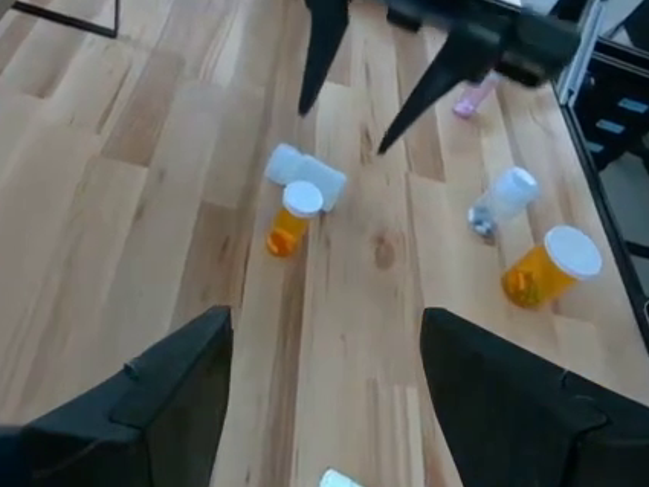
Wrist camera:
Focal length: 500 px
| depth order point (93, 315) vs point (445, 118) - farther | point (445, 118) |
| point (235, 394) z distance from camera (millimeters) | 305 |
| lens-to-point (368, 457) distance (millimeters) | 314 |
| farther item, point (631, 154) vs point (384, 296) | point (631, 154) |
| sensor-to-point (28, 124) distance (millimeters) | 360 |
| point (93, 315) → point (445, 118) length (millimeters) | 410 |
